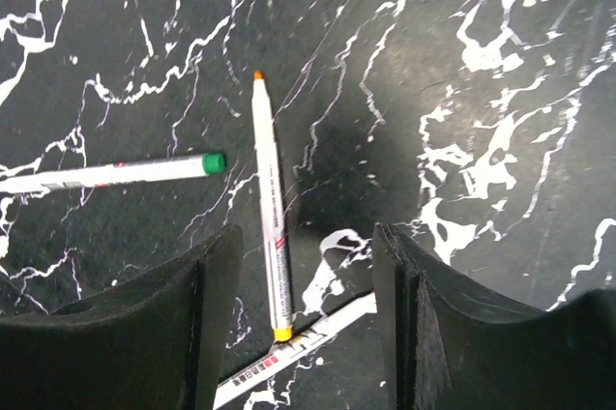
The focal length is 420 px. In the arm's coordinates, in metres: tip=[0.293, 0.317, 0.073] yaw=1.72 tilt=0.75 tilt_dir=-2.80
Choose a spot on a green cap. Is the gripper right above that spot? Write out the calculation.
Green cap: at (213, 160)
Going straight down, the gripper lands at: (329, 203)
Offset right in the image ≈ -0.054 m
Offset up in the image ≈ 0.021 m
Image right, in the arm's axes = (cos(yaw), sin(yaw)) = (cos(1.72), sin(1.72)) = (-0.149, 0.989)
Image up, in the arm's axes = (-sin(yaw), cos(yaw)) = (-0.989, -0.149)
Move = offset right · image right + offset up · image up = -0.054 · (-0.149, 0.989) + 0.021 · (-0.989, -0.149) = (-0.013, -0.057) m
Goal = tip + move = (0.293, 0.317) + (-0.013, -0.057) = (0.280, 0.260) m
Length of the move = √((-0.013)² + (-0.057)²) = 0.058 m
Lined up (within 0.02 m)? 0.058 ≥ 0.02, so no
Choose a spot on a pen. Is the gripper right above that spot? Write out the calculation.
Pen: at (276, 254)
Going straight down, the gripper lands at: (329, 203)
Offset right in the image ≈ -0.025 m
Offset up in the image ≈ -0.025 m
Image right, in the arm's axes = (cos(yaw), sin(yaw)) = (cos(1.72), sin(1.72)) = (-0.149, 0.989)
Image up, in the arm's axes = (-sin(yaw), cos(yaw)) = (-0.989, -0.149)
Move = offset right · image right + offset up · image up = -0.025 · (-0.149, 0.989) + (-0.025) · (-0.989, -0.149) = (0.028, -0.021) m
Goal = tip + move = (0.293, 0.317) + (0.028, -0.021) = (0.321, 0.296) m
Length of the move = √(0.028² + (-0.021)²) = 0.035 m
Lined up (within 0.02 m)? 0.035 ≥ 0.02, so no
